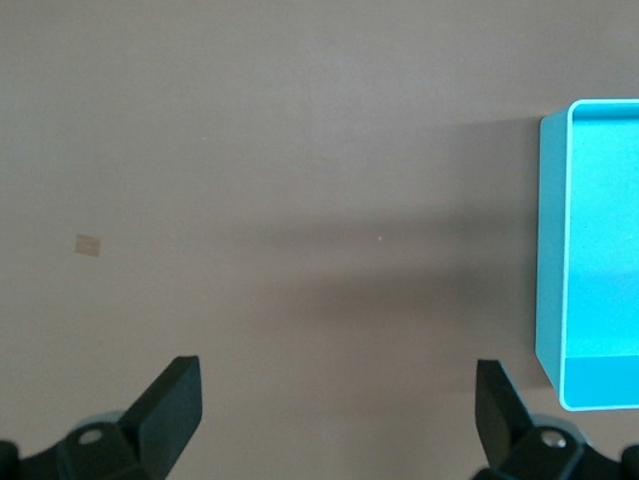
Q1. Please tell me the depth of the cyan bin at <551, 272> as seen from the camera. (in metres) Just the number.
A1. 0.515

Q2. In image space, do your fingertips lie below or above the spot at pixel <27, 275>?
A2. below

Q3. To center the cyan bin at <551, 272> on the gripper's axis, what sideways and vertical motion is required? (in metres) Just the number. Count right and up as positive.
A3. (+0.209, -0.059)

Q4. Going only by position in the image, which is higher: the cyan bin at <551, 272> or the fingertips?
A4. the cyan bin at <551, 272>

